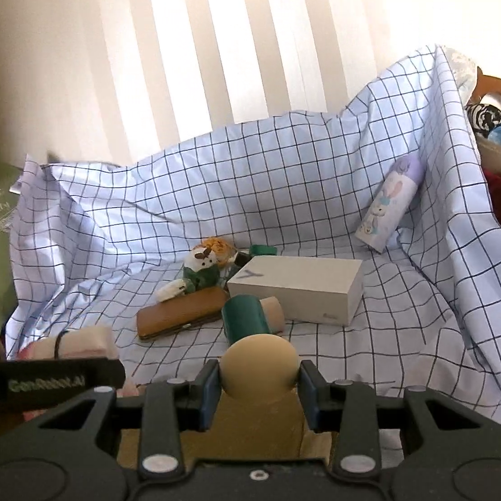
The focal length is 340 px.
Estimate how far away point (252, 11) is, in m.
0.549
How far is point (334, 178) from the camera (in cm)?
63.2
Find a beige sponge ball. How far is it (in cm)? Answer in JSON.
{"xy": [258, 369], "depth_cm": 12.9}
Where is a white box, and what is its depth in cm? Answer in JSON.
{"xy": [319, 290], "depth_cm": 42.2}
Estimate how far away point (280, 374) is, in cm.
12.8
